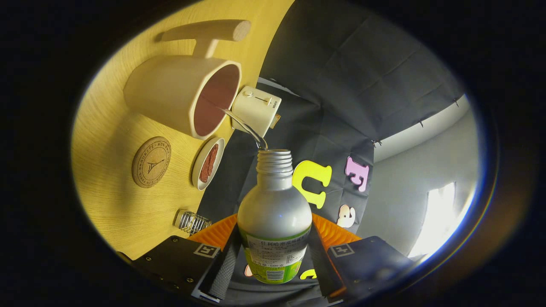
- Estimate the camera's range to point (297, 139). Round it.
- 89 cm
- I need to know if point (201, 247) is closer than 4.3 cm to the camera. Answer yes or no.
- no
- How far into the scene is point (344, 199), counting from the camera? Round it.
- 94 cm
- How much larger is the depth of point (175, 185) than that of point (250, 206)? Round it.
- 15 cm
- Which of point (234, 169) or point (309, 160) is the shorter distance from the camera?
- point (234, 169)
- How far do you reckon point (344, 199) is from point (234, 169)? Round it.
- 83 cm
